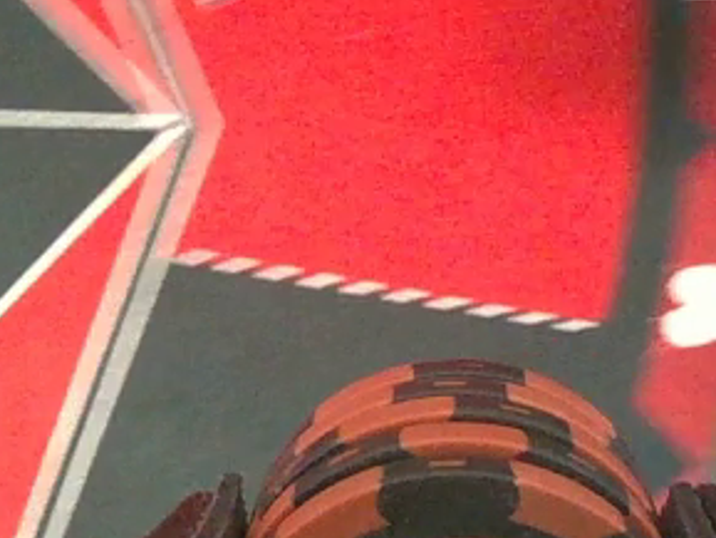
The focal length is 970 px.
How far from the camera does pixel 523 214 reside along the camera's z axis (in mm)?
168

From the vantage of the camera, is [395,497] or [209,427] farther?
[209,427]

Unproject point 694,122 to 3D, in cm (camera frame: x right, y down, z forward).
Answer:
(5.8, -2.5, 16.1)

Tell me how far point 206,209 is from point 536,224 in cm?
5.8

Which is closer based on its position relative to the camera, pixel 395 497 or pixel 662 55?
pixel 395 497

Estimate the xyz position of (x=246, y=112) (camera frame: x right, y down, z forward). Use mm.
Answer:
(-19, -27, 169)

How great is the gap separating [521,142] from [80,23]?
7.9 cm

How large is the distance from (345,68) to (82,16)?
46mm

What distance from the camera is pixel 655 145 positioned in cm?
16.3

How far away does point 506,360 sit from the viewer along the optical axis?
0.175 metres

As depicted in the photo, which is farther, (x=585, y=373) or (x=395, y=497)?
(x=585, y=373)

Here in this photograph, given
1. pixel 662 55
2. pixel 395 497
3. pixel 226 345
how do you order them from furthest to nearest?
1. pixel 226 345
2. pixel 662 55
3. pixel 395 497

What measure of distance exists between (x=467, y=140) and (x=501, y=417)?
9.0cm

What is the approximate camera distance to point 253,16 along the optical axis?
0.539 feet

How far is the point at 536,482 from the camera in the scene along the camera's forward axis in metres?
0.076

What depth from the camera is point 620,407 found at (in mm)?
175

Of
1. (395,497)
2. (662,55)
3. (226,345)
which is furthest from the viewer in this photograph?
(226,345)

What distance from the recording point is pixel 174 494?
187 mm

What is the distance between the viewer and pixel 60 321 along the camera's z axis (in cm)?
18.1

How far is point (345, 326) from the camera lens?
6.93 inches

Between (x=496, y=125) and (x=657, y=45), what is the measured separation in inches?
1.19

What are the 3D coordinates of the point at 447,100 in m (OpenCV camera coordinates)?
(0.015, -0.029, 0.165)

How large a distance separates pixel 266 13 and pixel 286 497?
0.102 m
